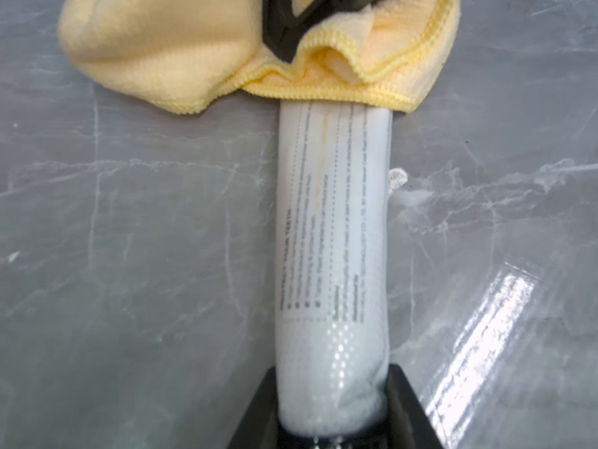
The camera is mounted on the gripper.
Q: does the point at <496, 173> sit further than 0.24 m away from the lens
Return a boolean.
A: False
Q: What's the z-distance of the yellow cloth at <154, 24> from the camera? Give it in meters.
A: 0.097 m
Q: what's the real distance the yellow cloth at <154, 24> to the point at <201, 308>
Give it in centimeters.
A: 7.9 cm
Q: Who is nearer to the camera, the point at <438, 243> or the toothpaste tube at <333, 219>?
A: The toothpaste tube at <333, 219>
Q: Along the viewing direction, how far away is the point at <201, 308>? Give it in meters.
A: 0.112 m
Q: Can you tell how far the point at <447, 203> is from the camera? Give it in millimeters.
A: 118 mm
